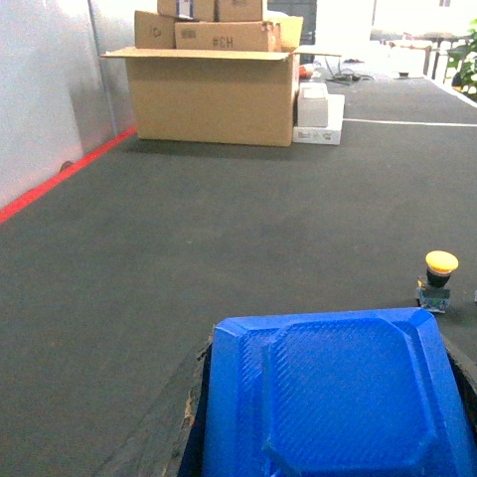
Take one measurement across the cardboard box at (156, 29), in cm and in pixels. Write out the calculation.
Actual size ≈ 10.4 cm
Edges: (135, 29), (174, 29)
Size in the image = 174 − 135 = 39 px
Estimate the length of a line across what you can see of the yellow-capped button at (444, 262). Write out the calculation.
Actual size ≈ 3.8 cm
Edges: (425, 258), (457, 266)
Size in the image = √((457 − 425)² + (266 − 258)²) = 33 px
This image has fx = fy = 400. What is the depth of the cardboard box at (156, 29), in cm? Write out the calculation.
Distance from the camera = focal length × actual size / size in the image = 400 × 10.4 / 39 = 106.7 cm
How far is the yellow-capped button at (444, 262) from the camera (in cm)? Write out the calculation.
Distance from the camera = focal length × actual size / size in the image = 400 × 3.8 / 33 = 46.1 cm
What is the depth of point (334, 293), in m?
0.57
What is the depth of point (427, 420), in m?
0.07
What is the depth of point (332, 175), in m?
0.97
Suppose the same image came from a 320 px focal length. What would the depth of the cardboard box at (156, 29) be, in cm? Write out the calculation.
Distance from the camera = focal length × actual size / size in the image = 320 × 10.4 / 39 = 85.3 cm
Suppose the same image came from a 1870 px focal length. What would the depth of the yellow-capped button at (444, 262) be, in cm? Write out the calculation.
Distance from the camera = focal length × actual size / size in the image = 1870 × 3.8 / 33 = 215.3 cm
